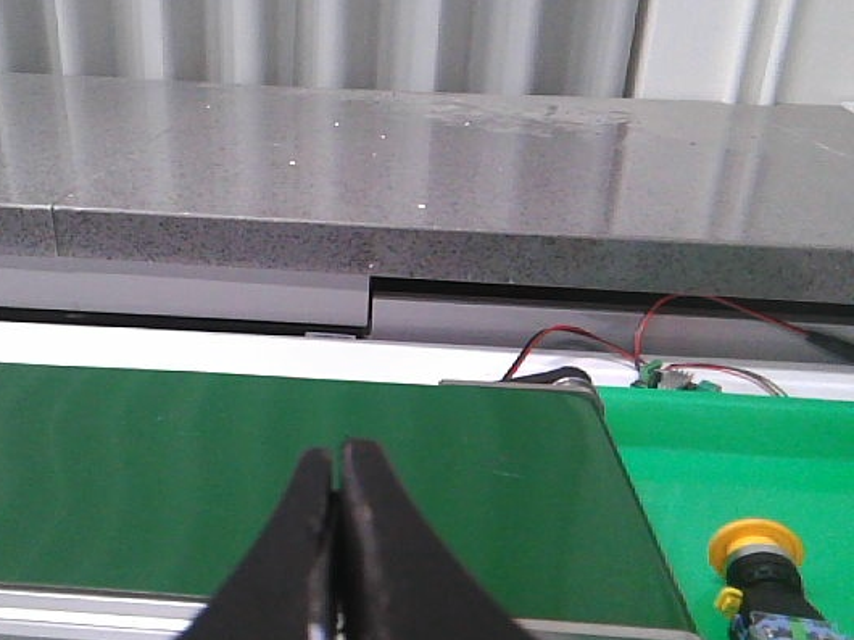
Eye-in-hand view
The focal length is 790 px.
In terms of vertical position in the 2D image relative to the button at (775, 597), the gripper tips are further up.
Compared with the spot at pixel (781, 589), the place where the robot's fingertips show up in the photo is higher.
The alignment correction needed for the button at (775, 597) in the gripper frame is 166 mm right and 145 mm down.
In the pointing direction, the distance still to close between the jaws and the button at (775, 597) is 142 mm.
